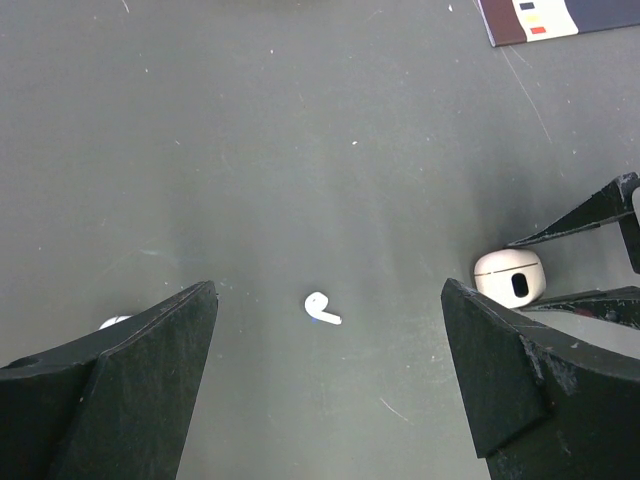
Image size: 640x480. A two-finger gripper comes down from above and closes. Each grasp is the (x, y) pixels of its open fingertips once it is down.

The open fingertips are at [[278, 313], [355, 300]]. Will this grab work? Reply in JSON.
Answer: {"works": true}

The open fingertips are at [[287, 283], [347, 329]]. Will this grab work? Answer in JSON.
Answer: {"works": false, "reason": "slips"}

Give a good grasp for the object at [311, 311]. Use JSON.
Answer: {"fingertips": [[292, 313], [340, 301]]}

